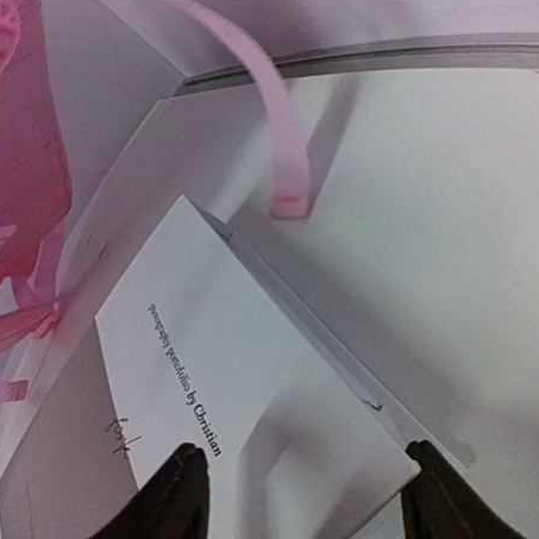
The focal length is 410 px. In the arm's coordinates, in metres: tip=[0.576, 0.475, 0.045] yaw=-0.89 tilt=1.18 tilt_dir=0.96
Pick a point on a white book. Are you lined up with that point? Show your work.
White book: pixel (248, 384)
Spot straight below the gripper: (323, 460)
Gap right in the image ≈ -0.028 m
Gap up in the image ≈ 0.026 m
Image right, in the arm's axes = (cos(yaw), sin(yaw)) = (cos(-0.89), sin(-0.89)) = (0.629, -0.777)
Image up, in the arm's axes = (-sin(yaw), cos(yaw)) = (0.777, 0.629)
Move = gap right × image right + gap up × image up = -0.028 × (0.629, -0.777) + 0.026 × (0.777, 0.629) = (0.003, 0.038) m
New position = tip + move = (0.576, 0.475) + (0.003, 0.038) = (0.579, 0.513) m
Distance to move = √(0.003² + 0.038²) = 0.038 m
Lined up (within 0.02 m)? 0.038 ≥ 0.02, so no
